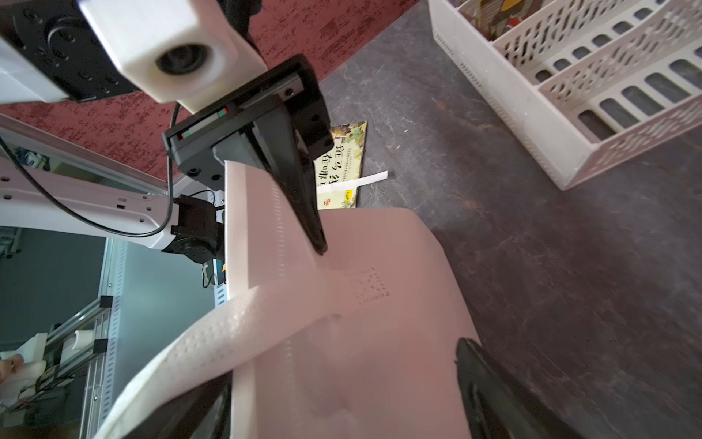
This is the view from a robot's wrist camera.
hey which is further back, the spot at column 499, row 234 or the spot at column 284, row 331 the spot at column 499, row 234
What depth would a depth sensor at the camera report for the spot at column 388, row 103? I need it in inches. 17.4 in
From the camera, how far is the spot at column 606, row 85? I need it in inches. 11.4 in
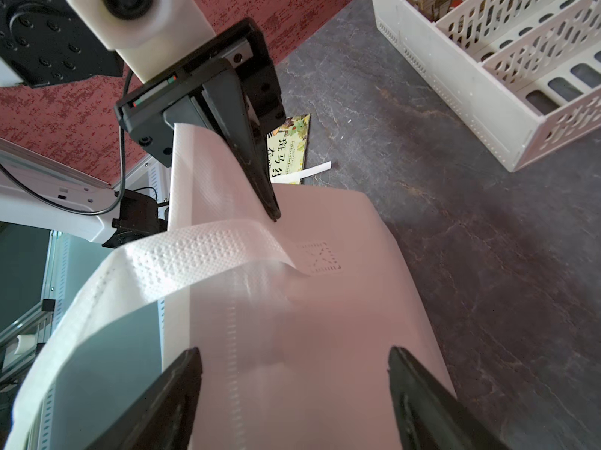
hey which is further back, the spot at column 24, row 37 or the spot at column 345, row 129 the spot at column 345, row 129
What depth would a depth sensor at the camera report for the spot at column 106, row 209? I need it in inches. 13.3 in
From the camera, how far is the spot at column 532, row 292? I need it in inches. 10.4 in
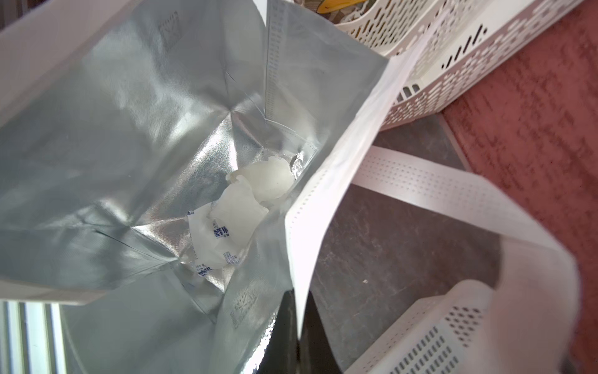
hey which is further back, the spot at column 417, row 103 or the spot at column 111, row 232 the spot at column 417, row 103
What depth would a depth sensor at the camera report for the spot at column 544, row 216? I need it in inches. 13.9 in
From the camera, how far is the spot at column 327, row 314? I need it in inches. 12.9 in
